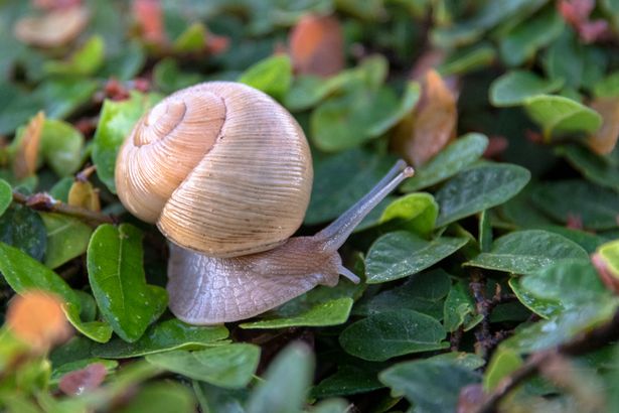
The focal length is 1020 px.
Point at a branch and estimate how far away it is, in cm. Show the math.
Location: (60, 208)
Edge pixels: (13, 195), (114, 222)
Size in pixels = sqrt((114 - 13)**2 + (222 - 195)**2) = 105 px
True size ~ 1.7 cm
Depth = focal length * true size / size in pixels = 1020 * 1.7 / 105 = 16.5 cm
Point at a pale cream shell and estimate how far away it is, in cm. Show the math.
Location: (216, 170)
Edge pixels: (120, 154), (311, 184)
Size in pixels = sqrt((311 - 120)**2 + (184 - 154)**2) = 193 px
True size ~ 3.0 cm
Depth = focal length * true size / size in pixels = 1020 * 3.0 / 193 = 15.9 cm
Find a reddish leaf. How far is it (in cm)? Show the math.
Location: (428, 122)
Edge pixels: (412, 162), (444, 82)
Size in pixels = sqrt((444 - 412)**2 + (162 - 82)**2) = 86 px
True size ~ 1.6 cm
Depth = focal length * true size / size in pixels = 1020 * 1.6 / 86 = 19.0 cm
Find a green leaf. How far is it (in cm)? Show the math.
Location: (164, 340)
Edge pixels: (91, 352), (226, 330)
Size in pixels = sqrt((226 - 91)**2 + (352 - 330)**2) = 137 px
True size ~ 2.1 cm
Depth = focal length * true size / size in pixels = 1020 * 2.1 / 137 = 15.6 cm
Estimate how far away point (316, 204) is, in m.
0.175
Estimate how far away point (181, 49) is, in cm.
20.7
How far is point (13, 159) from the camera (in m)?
0.181
